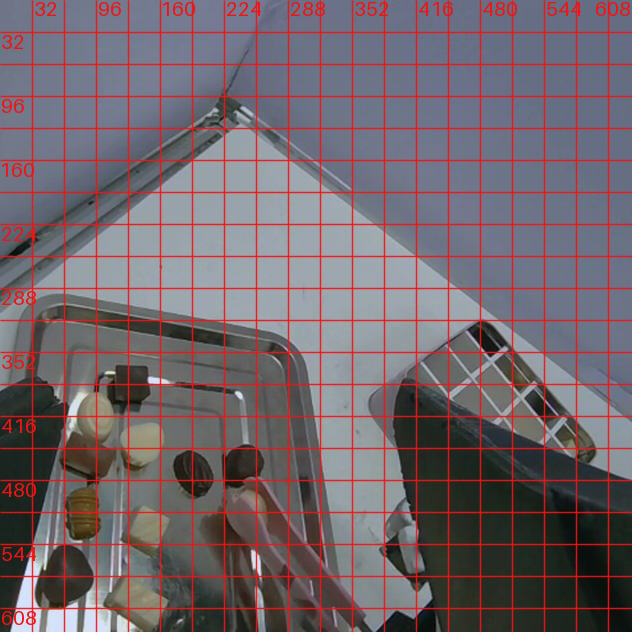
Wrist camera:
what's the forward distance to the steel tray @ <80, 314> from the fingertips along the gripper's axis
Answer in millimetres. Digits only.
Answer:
228
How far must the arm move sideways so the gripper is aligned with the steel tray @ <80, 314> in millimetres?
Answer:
132 left
